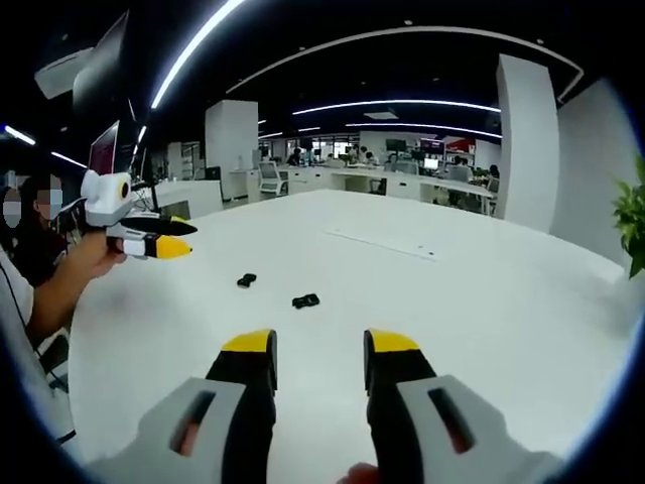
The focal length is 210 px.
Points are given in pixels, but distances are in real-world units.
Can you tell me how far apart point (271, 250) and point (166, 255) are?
214mm

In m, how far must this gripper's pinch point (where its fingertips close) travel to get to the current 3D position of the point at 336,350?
0.083

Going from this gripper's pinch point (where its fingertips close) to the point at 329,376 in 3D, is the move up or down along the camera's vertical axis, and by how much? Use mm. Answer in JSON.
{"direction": "down", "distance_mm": 64}

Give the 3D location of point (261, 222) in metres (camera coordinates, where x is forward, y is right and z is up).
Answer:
(0.589, -0.170, 0.055)

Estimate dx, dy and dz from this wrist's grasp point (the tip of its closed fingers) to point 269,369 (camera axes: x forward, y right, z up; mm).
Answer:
(-52, -33, 3)

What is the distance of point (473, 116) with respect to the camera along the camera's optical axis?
338.5cm

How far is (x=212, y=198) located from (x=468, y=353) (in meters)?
2.266

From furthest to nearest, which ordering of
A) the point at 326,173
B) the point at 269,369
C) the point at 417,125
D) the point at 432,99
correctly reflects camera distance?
the point at 417,125 > the point at 432,99 > the point at 326,173 > the point at 269,369

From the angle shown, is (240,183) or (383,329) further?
(240,183)

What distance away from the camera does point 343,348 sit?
19.5 centimetres

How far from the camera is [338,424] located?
11.9cm

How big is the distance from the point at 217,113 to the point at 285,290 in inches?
197.43

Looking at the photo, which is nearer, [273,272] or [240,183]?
[273,272]

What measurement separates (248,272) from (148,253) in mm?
163

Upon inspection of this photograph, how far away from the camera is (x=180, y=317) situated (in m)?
0.218

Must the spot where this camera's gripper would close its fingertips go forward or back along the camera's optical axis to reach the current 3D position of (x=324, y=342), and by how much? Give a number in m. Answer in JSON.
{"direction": "forward", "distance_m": 0.075}

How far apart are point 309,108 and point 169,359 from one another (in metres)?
5.560

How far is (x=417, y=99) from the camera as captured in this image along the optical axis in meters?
3.386

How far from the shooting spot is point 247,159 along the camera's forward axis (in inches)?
162.74

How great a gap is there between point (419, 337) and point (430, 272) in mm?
154

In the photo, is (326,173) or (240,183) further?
(240,183)

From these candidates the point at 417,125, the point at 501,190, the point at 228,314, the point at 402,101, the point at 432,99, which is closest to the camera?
the point at 228,314

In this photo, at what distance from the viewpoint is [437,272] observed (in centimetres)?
32.3

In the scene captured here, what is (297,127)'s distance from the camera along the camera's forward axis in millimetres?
5077

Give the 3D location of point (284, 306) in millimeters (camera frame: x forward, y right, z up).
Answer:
(256, -46, -80)

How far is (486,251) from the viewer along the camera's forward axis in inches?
15.39

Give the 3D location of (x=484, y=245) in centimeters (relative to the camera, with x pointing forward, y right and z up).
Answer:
(42.1, 40.2, -0.9)
